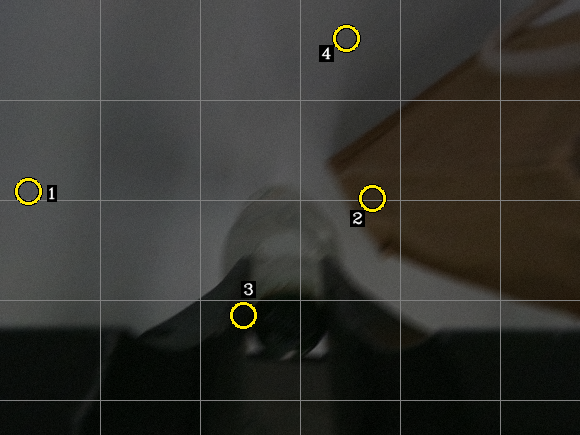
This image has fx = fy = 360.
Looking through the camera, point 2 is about 387 millimeters away.
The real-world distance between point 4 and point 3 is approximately 389 millimeters.
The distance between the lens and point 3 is 90 millimeters.
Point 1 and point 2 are 332 millimeters apart.
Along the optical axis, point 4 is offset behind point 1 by 80 millimeters.
